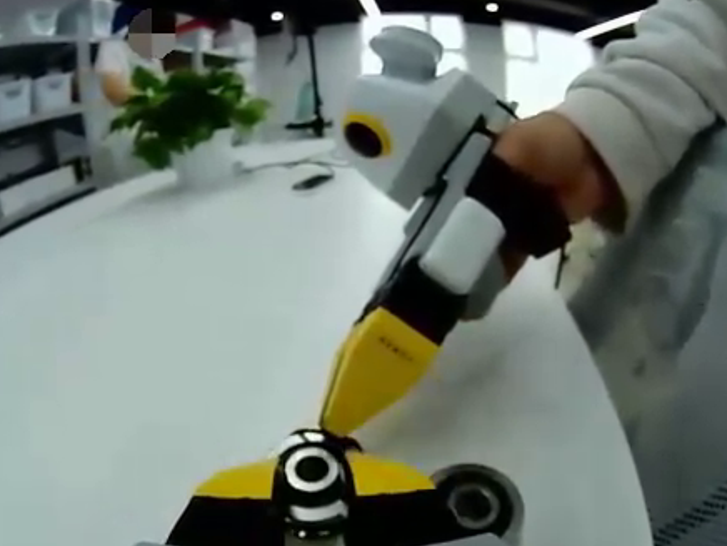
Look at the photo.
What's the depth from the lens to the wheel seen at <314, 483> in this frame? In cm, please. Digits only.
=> 11.1
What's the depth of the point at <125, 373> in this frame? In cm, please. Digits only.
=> 18.3
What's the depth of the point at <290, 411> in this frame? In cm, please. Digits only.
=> 16.7
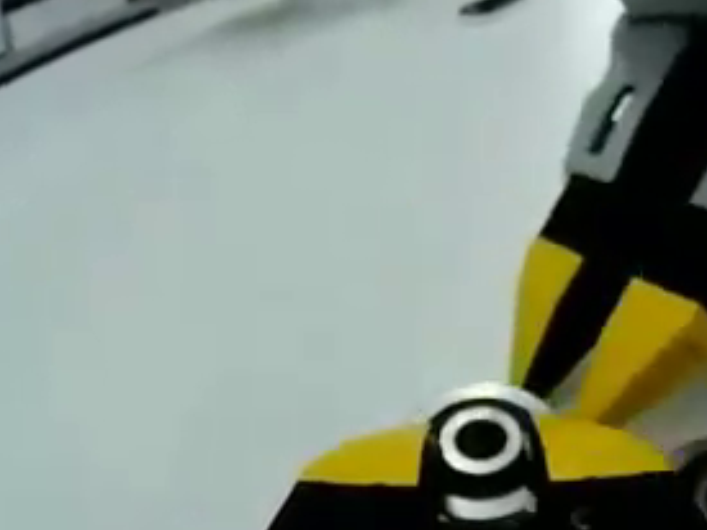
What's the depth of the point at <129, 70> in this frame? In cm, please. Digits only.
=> 65.0
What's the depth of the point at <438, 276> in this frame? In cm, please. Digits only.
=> 21.4
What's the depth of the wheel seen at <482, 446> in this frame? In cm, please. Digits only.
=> 13.1
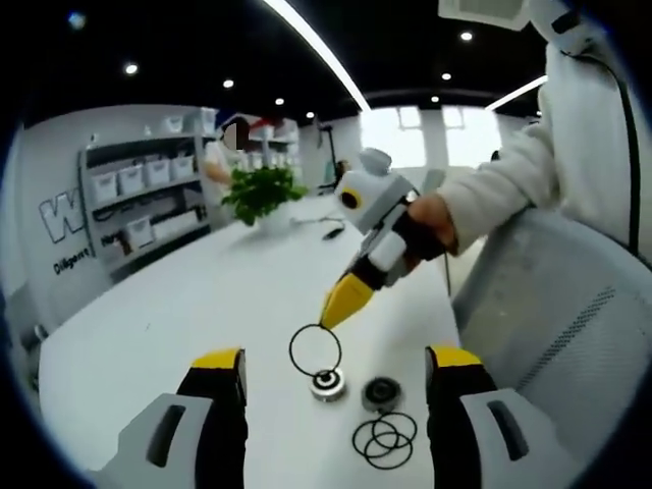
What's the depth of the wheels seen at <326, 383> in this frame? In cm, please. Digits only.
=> 20.4
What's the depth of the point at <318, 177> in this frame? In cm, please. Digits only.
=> 479.6
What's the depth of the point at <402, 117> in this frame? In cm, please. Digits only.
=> 419.4
